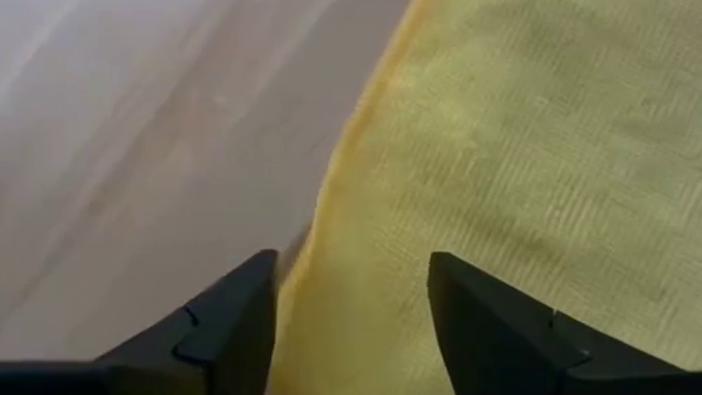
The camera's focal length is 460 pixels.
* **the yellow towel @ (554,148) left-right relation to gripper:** Right
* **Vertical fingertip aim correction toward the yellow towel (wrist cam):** Up
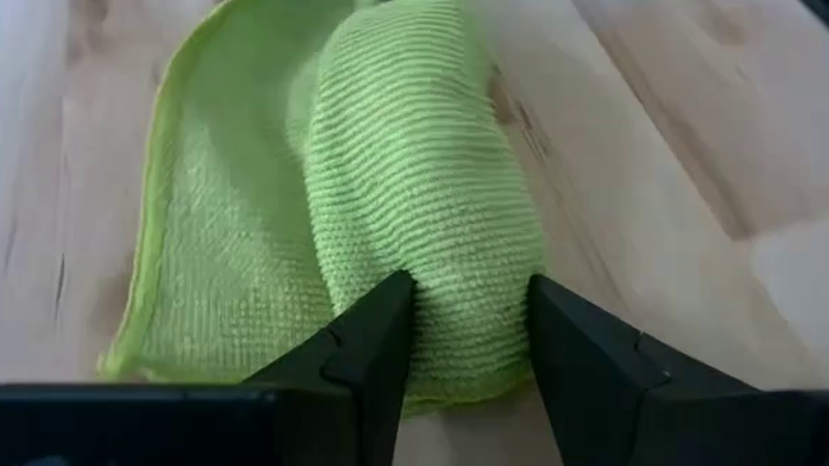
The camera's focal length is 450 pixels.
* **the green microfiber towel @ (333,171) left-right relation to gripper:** Left
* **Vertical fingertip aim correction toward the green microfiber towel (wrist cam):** Up
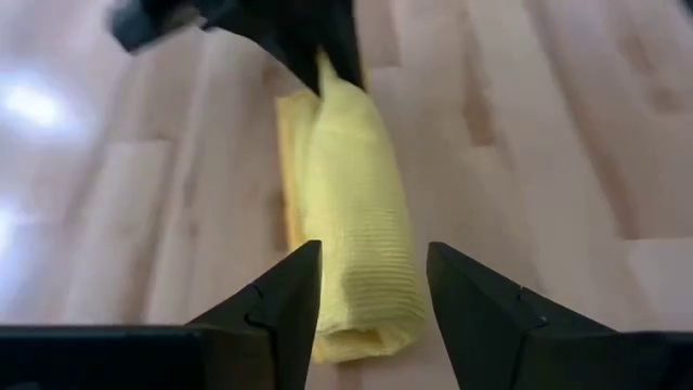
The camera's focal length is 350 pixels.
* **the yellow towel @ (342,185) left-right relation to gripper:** Left
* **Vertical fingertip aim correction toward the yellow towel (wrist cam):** Up
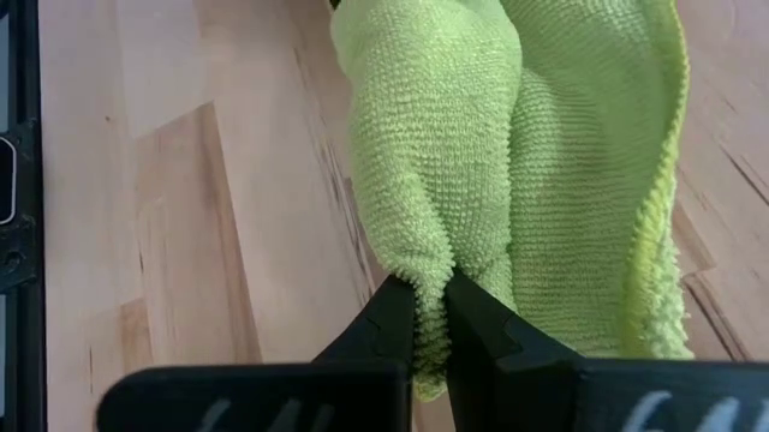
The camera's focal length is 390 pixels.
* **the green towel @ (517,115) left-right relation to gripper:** Right
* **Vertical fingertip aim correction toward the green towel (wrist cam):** Up
